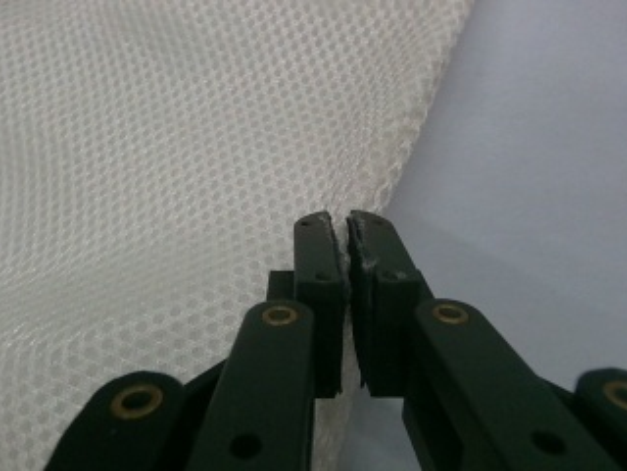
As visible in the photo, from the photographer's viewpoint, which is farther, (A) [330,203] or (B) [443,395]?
(A) [330,203]

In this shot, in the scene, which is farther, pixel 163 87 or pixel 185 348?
pixel 163 87

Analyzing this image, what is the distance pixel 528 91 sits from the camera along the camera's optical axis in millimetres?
145

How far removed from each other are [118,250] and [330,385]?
0.09 meters

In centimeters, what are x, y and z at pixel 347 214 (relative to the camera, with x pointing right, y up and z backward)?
(0.9, 0.6, -11.5)

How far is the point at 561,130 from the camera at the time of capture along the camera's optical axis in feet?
0.46

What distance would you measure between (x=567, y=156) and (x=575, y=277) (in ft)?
0.13

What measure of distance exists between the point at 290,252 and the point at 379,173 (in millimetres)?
33

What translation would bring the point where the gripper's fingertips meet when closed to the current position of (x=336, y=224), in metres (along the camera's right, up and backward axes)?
(-0.003, 0.009, -0.002)

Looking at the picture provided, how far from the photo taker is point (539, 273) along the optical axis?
125mm

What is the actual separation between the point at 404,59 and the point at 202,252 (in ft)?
0.29

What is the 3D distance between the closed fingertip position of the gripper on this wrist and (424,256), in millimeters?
33

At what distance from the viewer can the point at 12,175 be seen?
0.16 meters

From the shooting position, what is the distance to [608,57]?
0.14m

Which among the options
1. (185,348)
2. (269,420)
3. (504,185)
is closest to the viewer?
(269,420)

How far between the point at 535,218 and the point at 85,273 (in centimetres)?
14.3

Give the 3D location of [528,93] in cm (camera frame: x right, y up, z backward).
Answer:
(7.4, 4.9, -14.5)

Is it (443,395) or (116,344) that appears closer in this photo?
(443,395)

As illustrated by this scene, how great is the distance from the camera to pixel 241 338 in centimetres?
6.6

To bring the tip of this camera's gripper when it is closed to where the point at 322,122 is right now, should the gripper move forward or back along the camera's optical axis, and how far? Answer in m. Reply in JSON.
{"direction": "forward", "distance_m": 0.026}

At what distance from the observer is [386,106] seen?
0.12 meters

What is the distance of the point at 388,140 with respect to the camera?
0.384 ft

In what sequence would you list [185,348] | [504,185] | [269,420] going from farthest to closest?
[504,185]
[185,348]
[269,420]

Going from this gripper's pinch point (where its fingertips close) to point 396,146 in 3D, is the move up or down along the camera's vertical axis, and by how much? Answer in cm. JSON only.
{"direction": "up", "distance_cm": 3.0}

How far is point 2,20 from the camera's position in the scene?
181 millimetres

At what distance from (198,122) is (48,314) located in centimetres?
7.7

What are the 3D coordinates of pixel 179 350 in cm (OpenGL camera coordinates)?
(-3.3, -2.8, -10.4)
